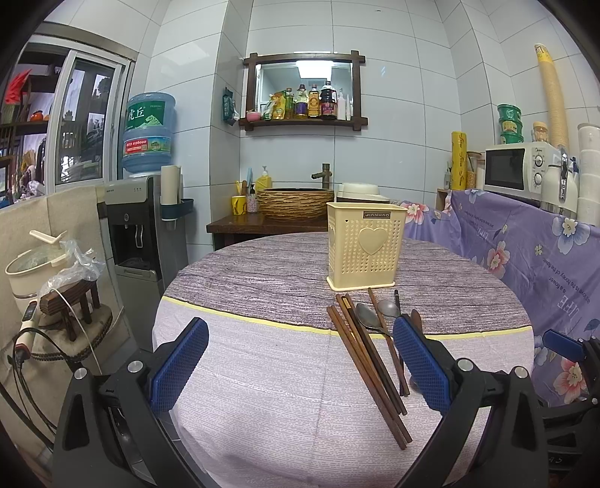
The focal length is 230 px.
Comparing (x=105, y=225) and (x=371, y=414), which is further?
(x=105, y=225)

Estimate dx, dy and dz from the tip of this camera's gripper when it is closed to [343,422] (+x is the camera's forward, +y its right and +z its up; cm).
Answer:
(3.6, 3.9, -12.1)

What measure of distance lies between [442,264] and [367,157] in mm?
960

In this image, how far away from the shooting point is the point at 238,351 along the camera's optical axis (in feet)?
0.85

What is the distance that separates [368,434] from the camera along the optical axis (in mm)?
149

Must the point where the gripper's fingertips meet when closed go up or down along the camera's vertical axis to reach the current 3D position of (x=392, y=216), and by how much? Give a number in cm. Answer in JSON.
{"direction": "up", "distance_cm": 9.8}

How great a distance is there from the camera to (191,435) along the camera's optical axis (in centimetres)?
13.9

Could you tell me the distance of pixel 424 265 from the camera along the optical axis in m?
0.53

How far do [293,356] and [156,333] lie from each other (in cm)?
20.3

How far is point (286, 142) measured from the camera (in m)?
1.29

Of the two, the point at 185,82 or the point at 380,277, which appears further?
the point at 185,82

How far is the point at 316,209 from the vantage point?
102.3 cm

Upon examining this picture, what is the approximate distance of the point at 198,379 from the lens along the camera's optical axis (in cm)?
20.7

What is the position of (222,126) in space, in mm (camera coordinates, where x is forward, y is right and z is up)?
(1042, -416, 666)

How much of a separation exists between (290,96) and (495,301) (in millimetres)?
1374

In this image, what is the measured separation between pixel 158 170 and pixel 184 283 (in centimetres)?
75.4

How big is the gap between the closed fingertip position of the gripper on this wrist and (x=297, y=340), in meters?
0.17

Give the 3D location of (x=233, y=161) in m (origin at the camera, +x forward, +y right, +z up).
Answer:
(1.259, -0.400, 0.535)

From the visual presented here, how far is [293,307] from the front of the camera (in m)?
0.36

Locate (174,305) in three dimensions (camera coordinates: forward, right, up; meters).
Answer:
(0.349, -0.217, -0.093)

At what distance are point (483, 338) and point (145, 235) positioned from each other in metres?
1.13

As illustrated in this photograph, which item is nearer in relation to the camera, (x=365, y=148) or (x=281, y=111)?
(x=281, y=111)

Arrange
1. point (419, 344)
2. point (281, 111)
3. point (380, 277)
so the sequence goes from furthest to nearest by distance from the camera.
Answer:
point (281, 111), point (380, 277), point (419, 344)

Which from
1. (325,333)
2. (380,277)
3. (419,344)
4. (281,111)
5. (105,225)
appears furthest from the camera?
(281,111)

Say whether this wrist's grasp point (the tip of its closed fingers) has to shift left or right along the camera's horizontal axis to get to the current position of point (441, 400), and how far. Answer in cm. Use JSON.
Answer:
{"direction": "right", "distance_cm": 4.9}

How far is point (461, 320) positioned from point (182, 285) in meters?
0.52

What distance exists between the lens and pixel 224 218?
1163mm
